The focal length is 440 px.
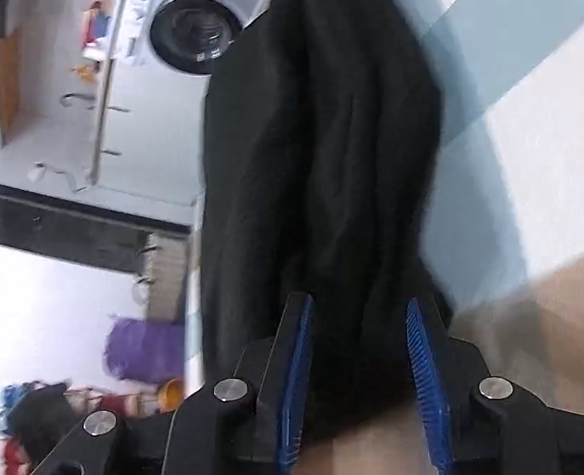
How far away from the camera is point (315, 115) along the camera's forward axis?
228mm

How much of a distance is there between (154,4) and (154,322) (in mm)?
1541

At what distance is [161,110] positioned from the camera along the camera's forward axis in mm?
2620

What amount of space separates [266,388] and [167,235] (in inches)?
137.98

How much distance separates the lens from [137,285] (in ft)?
7.232

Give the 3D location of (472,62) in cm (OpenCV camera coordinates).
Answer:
(7.2, -7.1, 15.4)

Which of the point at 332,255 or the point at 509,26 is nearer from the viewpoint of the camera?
the point at 509,26

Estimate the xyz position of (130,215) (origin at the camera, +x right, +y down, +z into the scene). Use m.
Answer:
(-1.313, -0.154, 3.362)

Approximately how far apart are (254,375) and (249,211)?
12.8cm

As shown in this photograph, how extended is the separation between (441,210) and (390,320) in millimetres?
49

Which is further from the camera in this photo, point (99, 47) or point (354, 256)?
point (99, 47)

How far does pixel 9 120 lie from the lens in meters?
2.975

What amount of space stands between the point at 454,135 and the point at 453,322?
2.89 inches

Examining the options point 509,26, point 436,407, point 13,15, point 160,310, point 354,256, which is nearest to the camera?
point 436,407

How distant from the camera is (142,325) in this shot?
5.983ft

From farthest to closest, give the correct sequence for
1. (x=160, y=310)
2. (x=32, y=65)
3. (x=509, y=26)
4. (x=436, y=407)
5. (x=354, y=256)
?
(x=32, y=65)
(x=160, y=310)
(x=354, y=256)
(x=509, y=26)
(x=436, y=407)

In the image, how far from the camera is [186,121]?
271.6 centimetres

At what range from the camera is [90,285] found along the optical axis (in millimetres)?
2140

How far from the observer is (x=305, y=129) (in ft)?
0.748

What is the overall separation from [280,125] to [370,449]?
169 mm

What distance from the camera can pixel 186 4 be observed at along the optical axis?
1.848 m

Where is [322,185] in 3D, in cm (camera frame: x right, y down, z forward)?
(1.4, -2.5, 20.5)

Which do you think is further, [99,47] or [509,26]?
[99,47]
